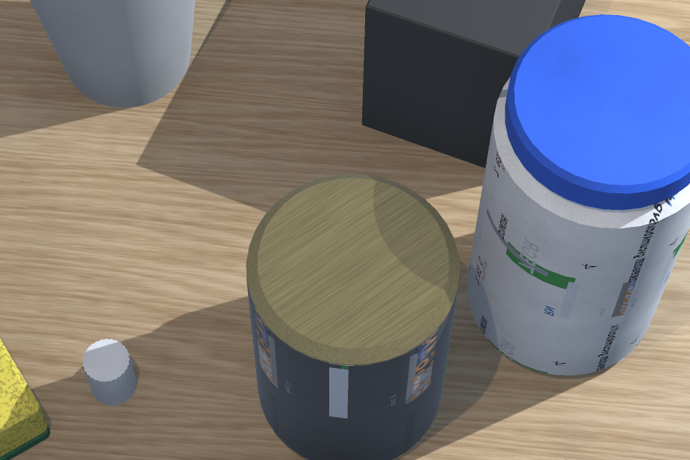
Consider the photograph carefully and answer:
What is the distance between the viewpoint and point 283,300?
546 millimetres

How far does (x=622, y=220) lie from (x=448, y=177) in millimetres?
168

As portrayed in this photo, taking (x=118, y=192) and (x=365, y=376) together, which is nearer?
(x=365, y=376)

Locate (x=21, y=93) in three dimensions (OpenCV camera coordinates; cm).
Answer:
(-14.4, -6.1, 71.6)

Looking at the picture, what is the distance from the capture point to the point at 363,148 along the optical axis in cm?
70.3

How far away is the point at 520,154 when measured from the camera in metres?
0.54

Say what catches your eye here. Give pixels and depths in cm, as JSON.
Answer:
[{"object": "can", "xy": [351, 316], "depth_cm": 54.3}, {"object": "cap", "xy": [109, 372], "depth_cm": 62.5}]

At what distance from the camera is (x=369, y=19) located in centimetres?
63.8

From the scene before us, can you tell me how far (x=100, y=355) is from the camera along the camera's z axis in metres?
0.63

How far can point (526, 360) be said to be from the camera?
64.3 centimetres

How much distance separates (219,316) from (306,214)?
11.7 centimetres

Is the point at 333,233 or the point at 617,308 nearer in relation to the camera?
the point at 333,233

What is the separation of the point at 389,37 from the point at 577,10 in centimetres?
11.7

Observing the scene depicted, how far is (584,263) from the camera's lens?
0.56 m

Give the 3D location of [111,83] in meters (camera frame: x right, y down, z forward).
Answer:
(-0.100, -0.063, 0.691)

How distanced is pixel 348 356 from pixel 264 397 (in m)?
0.09

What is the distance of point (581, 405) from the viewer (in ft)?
2.12

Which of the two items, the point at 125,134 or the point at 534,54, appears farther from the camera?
the point at 125,134
